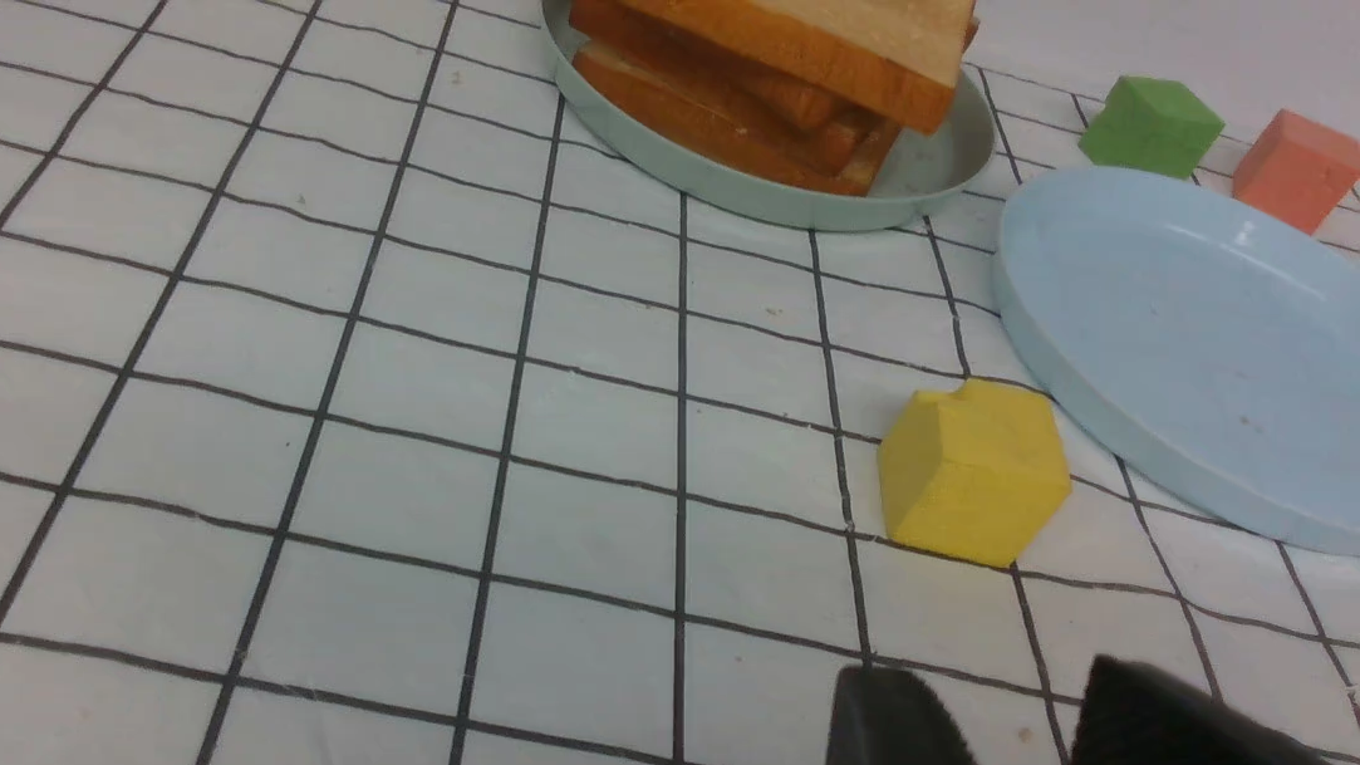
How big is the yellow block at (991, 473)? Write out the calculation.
Real size: about 5.4 cm
Endpoints: (879, 448), (1070, 491)
Apparent size = sqrt((1070 - 879)^2 + (491 - 448)^2) = 196 px
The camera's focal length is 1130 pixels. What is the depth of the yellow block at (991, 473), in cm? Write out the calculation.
Depth = focal length * real size / apparent size = 1130 * 5.4 / 196 = 31.1 cm
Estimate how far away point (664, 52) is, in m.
0.420
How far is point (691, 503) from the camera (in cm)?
31.0
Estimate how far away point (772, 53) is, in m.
0.390
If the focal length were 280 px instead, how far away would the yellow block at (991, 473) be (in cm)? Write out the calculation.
Depth = focal length * real size / apparent size = 280 * 5.4 / 196 = 7.7 cm
